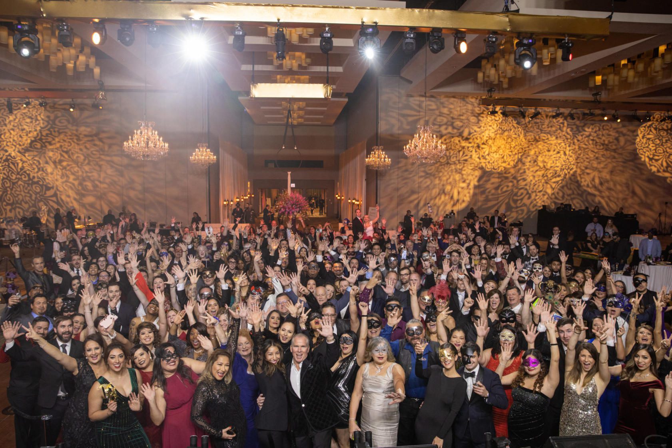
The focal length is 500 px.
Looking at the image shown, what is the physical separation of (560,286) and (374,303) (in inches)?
95.4

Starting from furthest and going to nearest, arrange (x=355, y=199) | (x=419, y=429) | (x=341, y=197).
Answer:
(x=341, y=197) → (x=355, y=199) → (x=419, y=429)

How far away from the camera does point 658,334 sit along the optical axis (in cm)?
454

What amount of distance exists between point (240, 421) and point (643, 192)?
19.9 metres

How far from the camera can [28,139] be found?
17.3 m

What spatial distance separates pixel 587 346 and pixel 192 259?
5139mm

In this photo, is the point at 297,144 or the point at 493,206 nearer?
the point at 493,206

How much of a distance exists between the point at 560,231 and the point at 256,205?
16151 millimetres

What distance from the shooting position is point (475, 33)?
589cm

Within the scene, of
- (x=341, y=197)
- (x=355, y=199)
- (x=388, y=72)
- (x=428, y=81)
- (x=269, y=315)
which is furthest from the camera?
(x=341, y=197)

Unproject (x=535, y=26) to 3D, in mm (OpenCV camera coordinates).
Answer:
(2346, -2320, 5828)

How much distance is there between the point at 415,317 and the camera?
4.65 meters

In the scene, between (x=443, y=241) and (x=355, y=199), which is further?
(x=355, y=199)

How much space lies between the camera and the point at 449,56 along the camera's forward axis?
1105cm

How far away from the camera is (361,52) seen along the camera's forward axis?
6.19 m

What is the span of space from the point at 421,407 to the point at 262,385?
1162 mm

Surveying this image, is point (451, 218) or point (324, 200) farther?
point (324, 200)

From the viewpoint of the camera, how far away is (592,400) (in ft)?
11.5

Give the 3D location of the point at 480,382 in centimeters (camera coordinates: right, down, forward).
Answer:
(99, 109, 339)

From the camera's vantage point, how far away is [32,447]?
408 centimetres

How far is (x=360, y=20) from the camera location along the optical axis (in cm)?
554

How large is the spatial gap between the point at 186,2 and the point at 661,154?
61.5 ft

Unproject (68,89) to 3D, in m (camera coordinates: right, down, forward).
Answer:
(-7.50, -3.76, 13.91)
